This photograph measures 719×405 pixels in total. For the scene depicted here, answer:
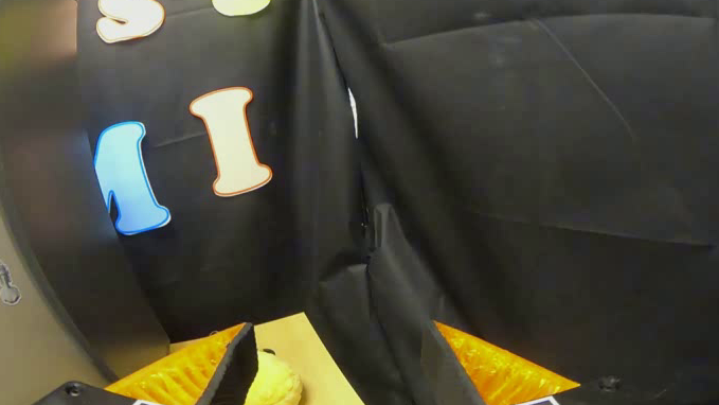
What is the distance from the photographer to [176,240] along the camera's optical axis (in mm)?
773

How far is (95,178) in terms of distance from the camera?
45.3cm

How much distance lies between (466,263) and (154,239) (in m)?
0.742

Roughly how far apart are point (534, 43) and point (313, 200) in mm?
694

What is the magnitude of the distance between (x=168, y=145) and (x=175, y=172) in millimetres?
77

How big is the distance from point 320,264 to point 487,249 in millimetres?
504

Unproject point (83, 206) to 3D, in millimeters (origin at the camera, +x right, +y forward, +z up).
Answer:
(-406, 379, -12)

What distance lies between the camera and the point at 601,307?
1.476ft

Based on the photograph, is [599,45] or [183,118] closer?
[599,45]

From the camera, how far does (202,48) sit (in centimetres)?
72.8

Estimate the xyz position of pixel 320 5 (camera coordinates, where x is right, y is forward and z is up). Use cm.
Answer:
(-10.0, 78.8, 61.5)

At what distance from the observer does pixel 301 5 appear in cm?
81.7

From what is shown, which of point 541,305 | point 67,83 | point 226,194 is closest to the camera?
point 67,83

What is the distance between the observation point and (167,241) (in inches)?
29.93

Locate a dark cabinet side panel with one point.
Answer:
(45, 170)

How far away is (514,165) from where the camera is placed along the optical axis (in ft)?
1.745

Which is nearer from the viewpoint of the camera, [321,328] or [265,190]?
[265,190]

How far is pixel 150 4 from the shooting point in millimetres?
614
